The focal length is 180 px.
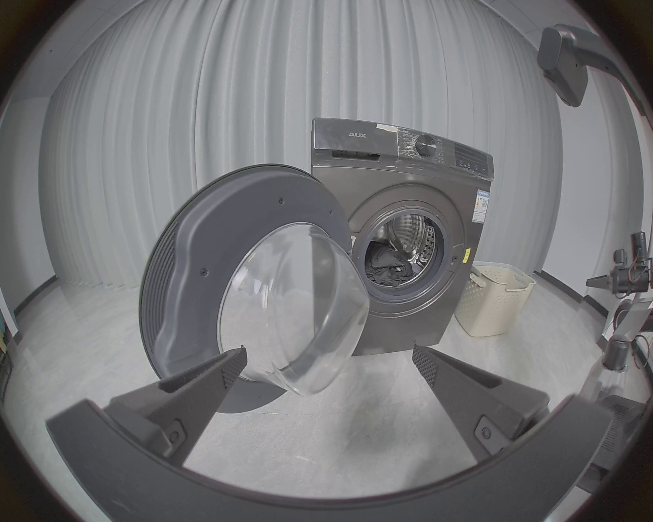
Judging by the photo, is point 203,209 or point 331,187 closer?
point 203,209

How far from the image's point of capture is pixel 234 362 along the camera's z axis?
83 millimetres

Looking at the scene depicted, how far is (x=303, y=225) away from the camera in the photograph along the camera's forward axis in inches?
10.55

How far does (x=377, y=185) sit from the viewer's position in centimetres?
42.8

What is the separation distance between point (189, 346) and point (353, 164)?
47.0 centimetres

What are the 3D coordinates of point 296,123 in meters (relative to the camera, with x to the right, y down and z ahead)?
(-0.149, -0.696, 0.753)

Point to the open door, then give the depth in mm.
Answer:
(252, 279), 198 mm

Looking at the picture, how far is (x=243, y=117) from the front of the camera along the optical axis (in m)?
0.71

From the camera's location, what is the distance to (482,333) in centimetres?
72.3

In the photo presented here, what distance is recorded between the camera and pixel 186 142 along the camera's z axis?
699 millimetres

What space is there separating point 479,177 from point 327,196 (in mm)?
505

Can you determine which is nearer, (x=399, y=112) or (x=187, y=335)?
(x=187, y=335)

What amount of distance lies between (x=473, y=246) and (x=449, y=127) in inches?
31.59

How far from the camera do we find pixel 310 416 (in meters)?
0.47

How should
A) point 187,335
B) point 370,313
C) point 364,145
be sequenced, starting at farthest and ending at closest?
point 370,313 → point 364,145 → point 187,335

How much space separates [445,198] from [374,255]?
365 mm

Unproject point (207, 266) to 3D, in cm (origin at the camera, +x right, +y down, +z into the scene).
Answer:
(-11.8, 0.6, 15.7)

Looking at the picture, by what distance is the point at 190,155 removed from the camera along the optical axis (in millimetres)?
707
